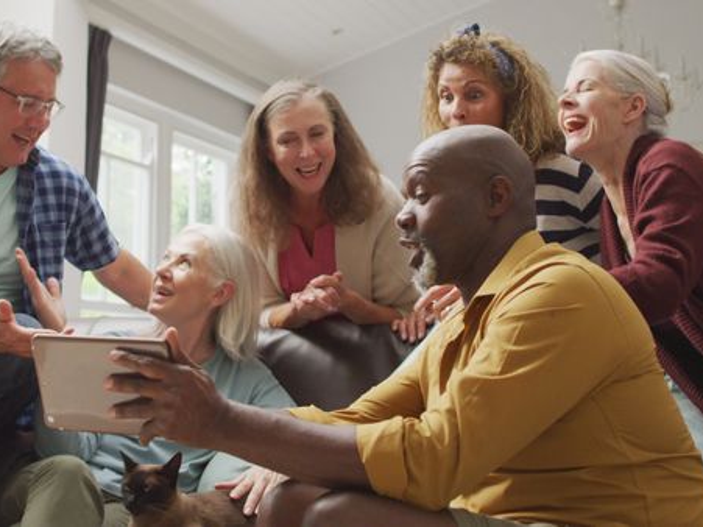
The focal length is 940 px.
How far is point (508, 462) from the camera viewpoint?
1.34m

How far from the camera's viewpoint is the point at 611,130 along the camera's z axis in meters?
1.98

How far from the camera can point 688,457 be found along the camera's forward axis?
1.31 meters

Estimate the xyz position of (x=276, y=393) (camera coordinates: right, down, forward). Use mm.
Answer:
(-181, 314, 2264)

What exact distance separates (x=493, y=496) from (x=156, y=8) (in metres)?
5.33

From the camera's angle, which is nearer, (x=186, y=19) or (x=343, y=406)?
(x=343, y=406)

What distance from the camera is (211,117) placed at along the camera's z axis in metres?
7.15

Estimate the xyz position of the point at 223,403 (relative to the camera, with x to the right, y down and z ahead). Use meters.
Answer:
(-0.17, 0.18, 1.24)

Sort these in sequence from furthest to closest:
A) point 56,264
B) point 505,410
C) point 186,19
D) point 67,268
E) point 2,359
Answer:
point 186,19 → point 67,268 → point 56,264 → point 2,359 → point 505,410

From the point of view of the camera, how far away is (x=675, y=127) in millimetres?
7373

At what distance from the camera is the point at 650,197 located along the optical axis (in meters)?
1.80

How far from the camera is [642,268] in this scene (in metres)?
1.66

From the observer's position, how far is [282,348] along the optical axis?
248 cm

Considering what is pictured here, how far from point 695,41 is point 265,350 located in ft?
20.1

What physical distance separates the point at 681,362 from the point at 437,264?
794 millimetres

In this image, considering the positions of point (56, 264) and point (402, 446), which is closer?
point (402, 446)

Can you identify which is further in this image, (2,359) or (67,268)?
(67,268)

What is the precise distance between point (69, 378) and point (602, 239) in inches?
48.5

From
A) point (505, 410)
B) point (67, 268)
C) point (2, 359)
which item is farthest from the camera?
point (67, 268)

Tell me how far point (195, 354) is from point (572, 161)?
104 cm

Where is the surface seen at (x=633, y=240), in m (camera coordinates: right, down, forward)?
(0.56, -0.04, 1.89)

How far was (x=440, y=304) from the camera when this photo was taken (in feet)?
6.89

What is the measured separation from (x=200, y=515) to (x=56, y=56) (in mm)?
1147
